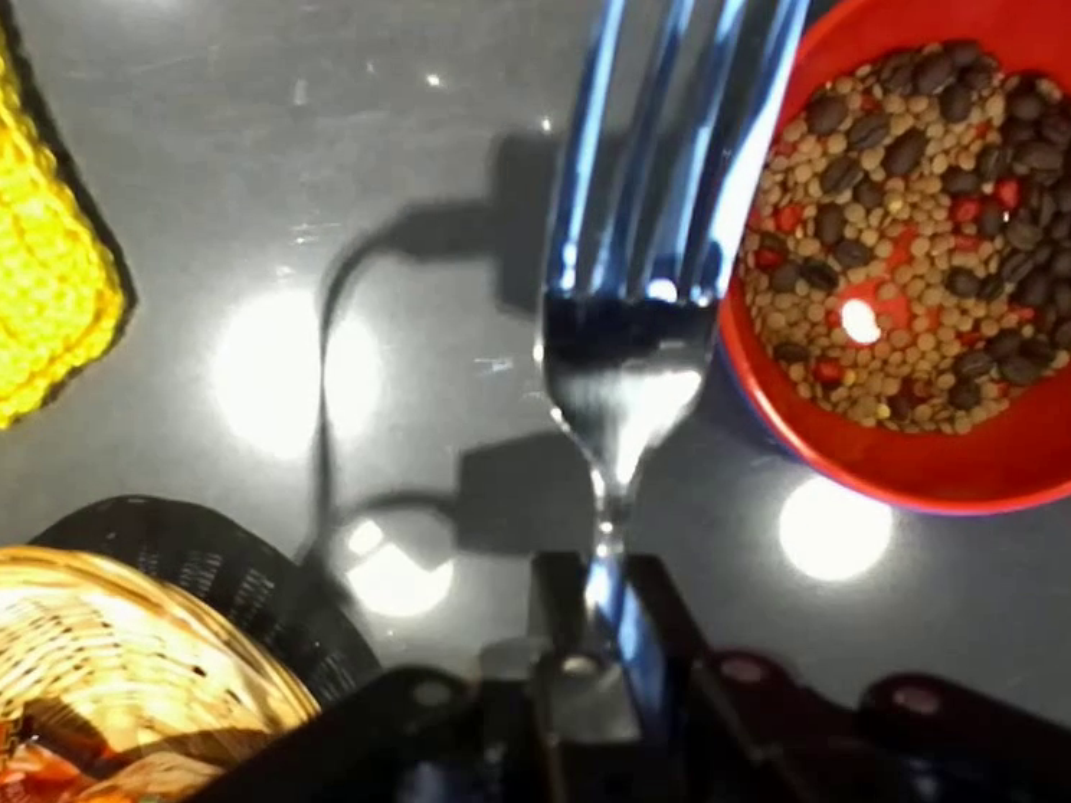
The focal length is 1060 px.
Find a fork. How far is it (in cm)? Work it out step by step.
Pixel: (628, 307)
Endpoints: (543, 286), (714, 333)
Apparent size = sqrt((714 - 543)**2 + (333 - 286)**2) = 177 px
Physical size ~ 2.5 cm
Distance = focal length * physical size / apparent size = 1060 * 2.5 / 177 = 15.0 cm
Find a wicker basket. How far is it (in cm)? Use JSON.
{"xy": [41, 623], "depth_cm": 29.9}
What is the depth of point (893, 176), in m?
0.294
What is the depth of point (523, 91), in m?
0.309
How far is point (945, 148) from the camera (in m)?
0.294
